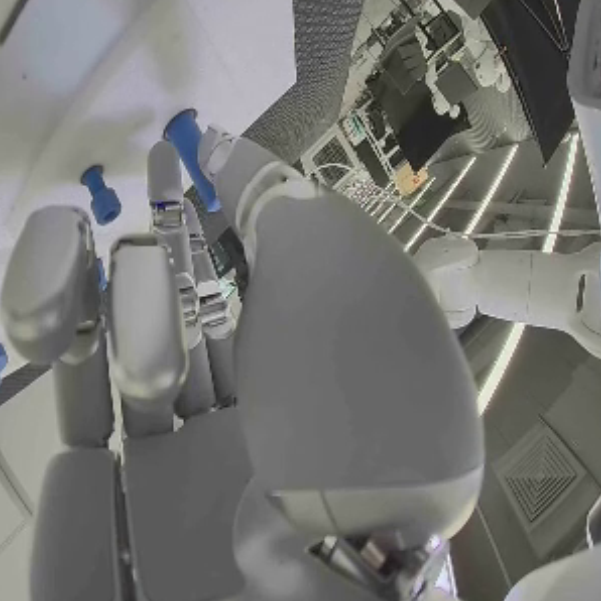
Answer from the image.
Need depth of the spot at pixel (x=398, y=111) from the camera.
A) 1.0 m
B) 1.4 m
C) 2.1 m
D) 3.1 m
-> C)
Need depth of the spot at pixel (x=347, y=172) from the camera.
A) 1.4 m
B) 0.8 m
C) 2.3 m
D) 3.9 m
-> C)
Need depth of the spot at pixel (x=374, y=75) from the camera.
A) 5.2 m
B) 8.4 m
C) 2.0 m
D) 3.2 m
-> C)
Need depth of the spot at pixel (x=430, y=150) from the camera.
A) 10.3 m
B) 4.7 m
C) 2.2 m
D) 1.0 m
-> C)
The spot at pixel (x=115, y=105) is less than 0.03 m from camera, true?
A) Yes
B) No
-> B)
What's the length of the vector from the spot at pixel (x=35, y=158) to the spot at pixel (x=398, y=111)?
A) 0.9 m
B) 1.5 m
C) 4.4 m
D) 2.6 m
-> D)
